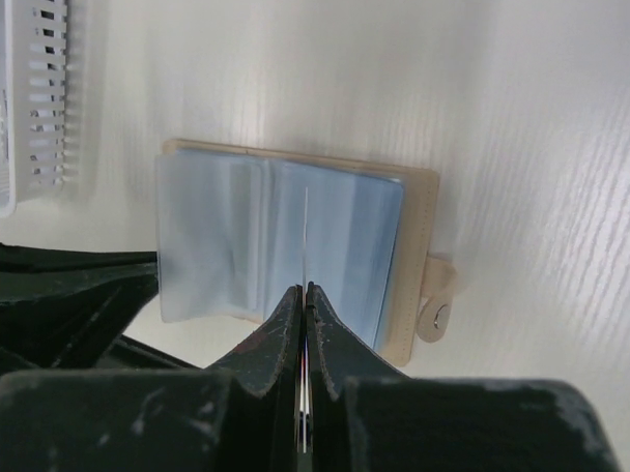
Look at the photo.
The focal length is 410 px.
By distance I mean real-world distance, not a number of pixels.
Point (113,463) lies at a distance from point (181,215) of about 227 mm.
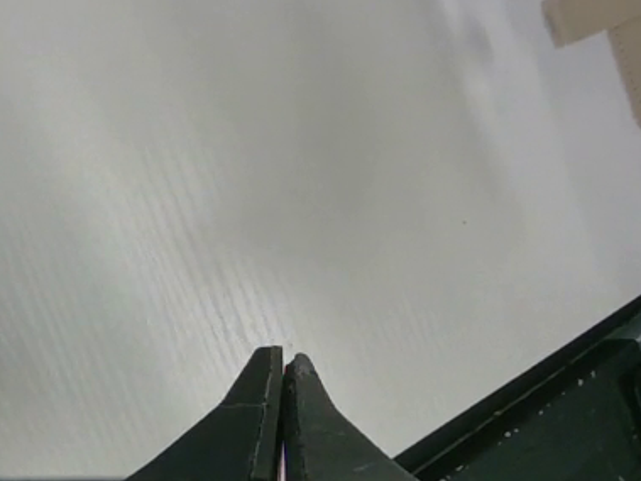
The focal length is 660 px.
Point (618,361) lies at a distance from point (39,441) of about 295 mm.
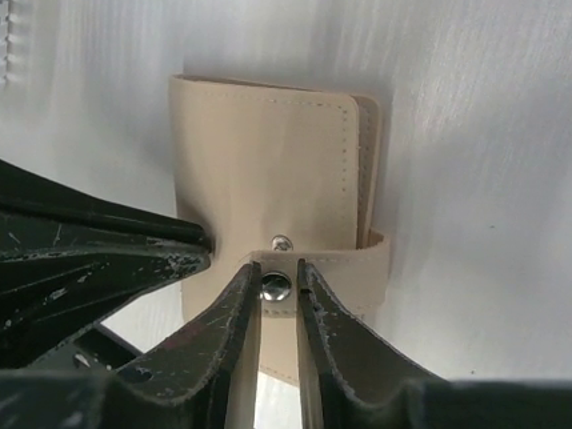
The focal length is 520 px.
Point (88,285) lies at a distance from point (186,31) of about 95 mm.
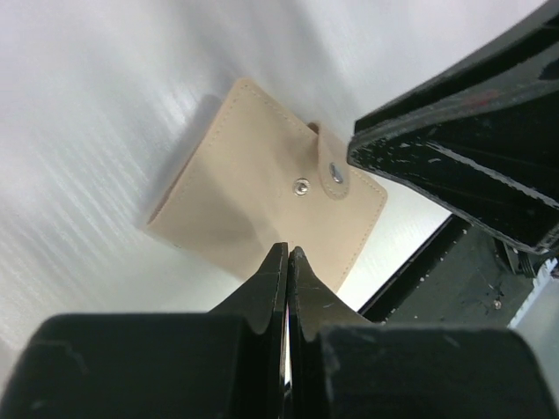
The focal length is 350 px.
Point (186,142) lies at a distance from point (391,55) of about 137 mm.
